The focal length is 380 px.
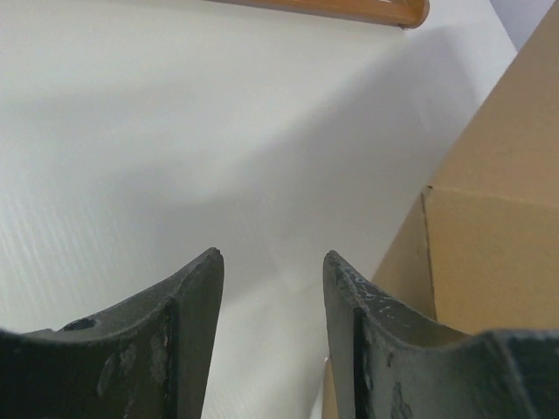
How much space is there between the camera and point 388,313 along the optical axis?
83 millimetres

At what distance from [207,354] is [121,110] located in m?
0.196

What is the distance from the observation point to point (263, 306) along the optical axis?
26.1 cm

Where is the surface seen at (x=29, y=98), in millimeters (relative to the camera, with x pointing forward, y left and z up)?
(233, 154, 68)

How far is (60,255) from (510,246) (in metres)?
0.219

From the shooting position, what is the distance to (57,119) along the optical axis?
0.776 feet

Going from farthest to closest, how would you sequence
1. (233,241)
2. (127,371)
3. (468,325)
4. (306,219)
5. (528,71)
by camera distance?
(306,219)
(233,241)
(528,71)
(468,325)
(127,371)

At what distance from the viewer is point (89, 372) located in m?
0.052

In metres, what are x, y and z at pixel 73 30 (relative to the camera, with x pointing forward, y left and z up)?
(0.259, 0.141, 0.122)

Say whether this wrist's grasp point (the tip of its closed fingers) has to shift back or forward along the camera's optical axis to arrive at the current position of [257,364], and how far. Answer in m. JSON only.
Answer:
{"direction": "forward", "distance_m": 0.097}

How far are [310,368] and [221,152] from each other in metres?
0.169

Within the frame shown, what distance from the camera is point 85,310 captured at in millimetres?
211

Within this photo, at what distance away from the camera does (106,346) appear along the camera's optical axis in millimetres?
56

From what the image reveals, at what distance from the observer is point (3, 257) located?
0.662 feet

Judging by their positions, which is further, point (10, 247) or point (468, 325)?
point (10, 247)

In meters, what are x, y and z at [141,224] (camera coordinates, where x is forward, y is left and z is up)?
(0.240, 0.087, -0.010)

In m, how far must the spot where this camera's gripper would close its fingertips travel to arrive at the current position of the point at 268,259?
0.127

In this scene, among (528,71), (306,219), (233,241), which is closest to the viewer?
(528,71)

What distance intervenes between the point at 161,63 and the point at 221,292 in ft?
0.690

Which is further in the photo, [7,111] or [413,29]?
[413,29]

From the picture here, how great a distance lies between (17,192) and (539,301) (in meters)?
0.251

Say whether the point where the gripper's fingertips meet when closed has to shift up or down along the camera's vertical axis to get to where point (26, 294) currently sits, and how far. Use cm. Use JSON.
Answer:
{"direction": "down", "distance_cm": 2.7}

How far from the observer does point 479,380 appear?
3.6cm

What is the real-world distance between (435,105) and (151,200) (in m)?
0.349

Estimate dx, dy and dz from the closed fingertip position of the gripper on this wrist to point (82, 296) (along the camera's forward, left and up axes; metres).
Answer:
(0.064, 0.108, -0.031)

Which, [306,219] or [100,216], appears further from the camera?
[306,219]

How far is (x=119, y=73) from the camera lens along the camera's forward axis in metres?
0.265
